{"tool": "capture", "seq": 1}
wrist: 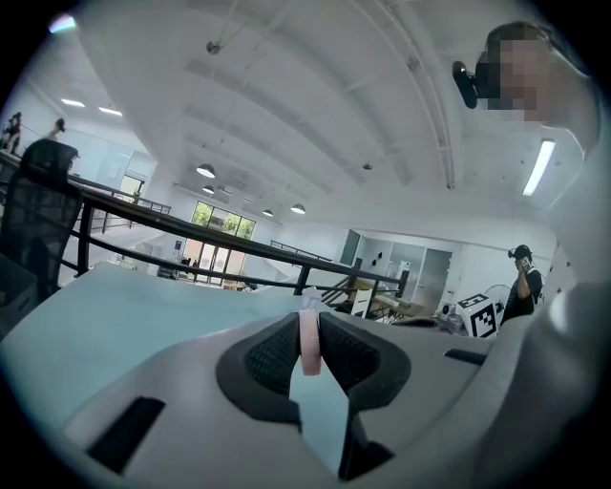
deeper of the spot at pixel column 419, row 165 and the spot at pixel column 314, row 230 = The spot at pixel column 314, row 230
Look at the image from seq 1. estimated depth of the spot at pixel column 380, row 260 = 5.13 m
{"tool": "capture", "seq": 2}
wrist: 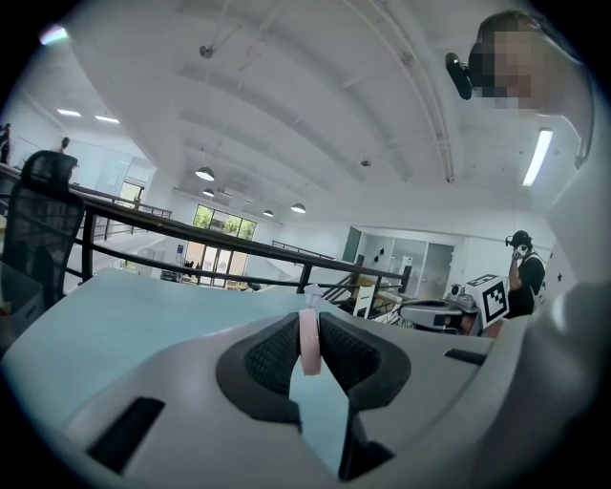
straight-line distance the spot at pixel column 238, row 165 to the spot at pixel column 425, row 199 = 5.83 m
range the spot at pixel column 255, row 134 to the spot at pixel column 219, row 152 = 1.74 m
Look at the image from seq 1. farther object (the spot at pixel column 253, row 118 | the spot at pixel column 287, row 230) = The spot at pixel column 287, row 230
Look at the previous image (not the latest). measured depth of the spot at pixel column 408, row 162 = 2.64 m
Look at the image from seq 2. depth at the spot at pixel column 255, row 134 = 3.19 m
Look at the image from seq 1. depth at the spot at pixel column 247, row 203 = 6.27 m
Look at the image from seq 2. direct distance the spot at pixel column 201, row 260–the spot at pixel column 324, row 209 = 6.60 m
